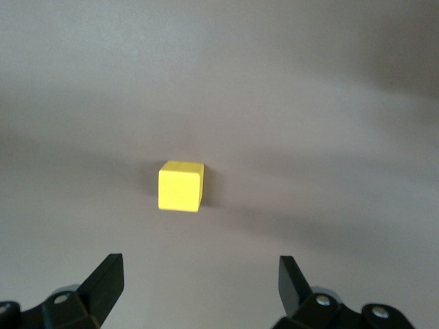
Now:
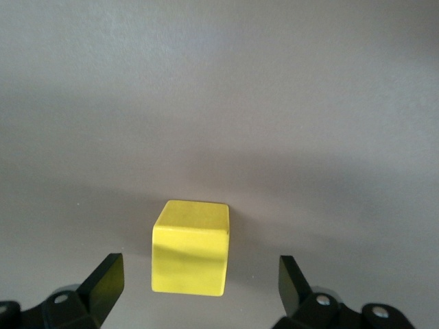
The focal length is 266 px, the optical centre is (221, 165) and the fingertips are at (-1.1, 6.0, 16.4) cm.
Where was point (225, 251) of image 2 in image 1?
[199, 183]
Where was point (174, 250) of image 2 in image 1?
[171, 184]
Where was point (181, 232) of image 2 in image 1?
[175, 173]
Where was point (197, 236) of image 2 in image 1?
[184, 175]
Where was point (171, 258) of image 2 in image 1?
[169, 188]
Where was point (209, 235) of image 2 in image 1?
[191, 175]
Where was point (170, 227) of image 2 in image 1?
[169, 170]
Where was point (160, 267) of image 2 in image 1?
[163, 194]
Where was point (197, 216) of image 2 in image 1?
[184, 167]
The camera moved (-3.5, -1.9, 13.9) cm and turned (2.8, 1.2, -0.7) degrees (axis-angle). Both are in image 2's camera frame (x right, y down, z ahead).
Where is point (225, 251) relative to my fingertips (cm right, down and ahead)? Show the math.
In image 1: (199, 183)
Lens distortion: small
Corrected for the turn = (199, 183) rotated by (-2.8, -1.2, 0.7) degrees = (193, 196)
Parallax in y = 196 - 251 = -55 px
Pixels from centre = 196 - 165 = 31 px
Depth = (focal length × move down - pixels from centre × move ahead) / parallax = (266 × (-1.9) - 31 × 13.9) / (-55) = (-505.4 - 430.9) / (-55) = -936.3 / (-55) = 17.0 cm
Right of the camera = (x - centre x) × depth / focal length = (225 - 221) × 17.0 / 266 = 0.3 cm
Down from the camera = (y - centre y) × depth / focal length = (251 - 165) × 17.0 / 266 = 5.5 cm
Offset = (right, down, depth) - fingertips = (0.3, 5.5, 17.0) - (-1.1, 6.0, 16.4) = (1.4, -0.5, 0.6) cm
Between the fingers? maybe
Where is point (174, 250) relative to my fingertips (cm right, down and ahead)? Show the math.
In image 1: (171, 184)
Lens distortion: small
Corrected for the turn = (171, 184) rotated by (-2.8, -1.2, 0.7) degrees = (165, 197)
Parallax in y = 197 - 250 = -53 px
Pixels from centre = 197 - 165 = 32 px
Depth = (focal length × move down - pixels from centre × move ahead) / parallax = (266 × (-1.9) - 32 × 13.9) / (-53) = (-505.4 - 444.8) / (-53) = -950.2 / (-53) = 17.9 cm
Right of the camera = (x - centre x) × depth / focal length = (174 - 221) × 17.9 / 266 = -3.2 cm
Down from the camera = (y - centre y) × depth / focal length = (250 - 165) × 17.9 / 266 = 5.7 cm
Offset = (right, down, depth) - fingertips = (-3.2, 5.7, 17.9) - (-1.1, 6.0, 16.4) = (-2.1, -0.3, 1.5) cm
Between the fingers? no
